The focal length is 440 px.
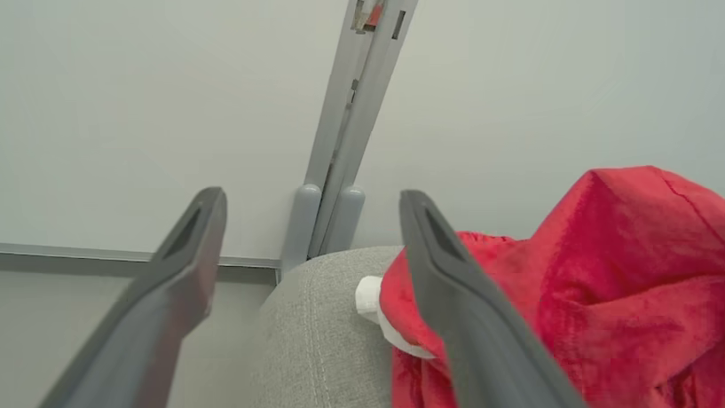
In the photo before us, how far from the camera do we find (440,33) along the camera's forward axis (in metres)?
0.56

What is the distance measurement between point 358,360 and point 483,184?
48.9cm

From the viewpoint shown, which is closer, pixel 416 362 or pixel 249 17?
pixel 416 362

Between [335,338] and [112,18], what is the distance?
0.42m

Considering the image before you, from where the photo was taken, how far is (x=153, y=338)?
0.07 m

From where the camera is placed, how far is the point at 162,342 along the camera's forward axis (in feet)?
0.24

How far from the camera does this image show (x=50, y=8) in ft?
1.38

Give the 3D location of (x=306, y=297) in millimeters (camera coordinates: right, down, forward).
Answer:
(-47, 79, 372)

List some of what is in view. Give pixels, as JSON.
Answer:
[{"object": "clothing", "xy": [618, 308]}]

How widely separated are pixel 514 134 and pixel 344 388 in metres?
0.51

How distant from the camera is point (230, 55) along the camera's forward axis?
0.51 meters

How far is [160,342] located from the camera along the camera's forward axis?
72mm

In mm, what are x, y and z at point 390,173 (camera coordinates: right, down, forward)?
(41, -47, 682)

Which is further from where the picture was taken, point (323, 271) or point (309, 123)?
point (309, 123)

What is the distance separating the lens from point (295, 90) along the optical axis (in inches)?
21.98

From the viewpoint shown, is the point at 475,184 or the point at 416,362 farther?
the point at 475,184

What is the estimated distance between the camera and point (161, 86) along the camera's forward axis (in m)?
0.51

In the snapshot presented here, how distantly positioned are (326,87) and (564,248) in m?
0.41
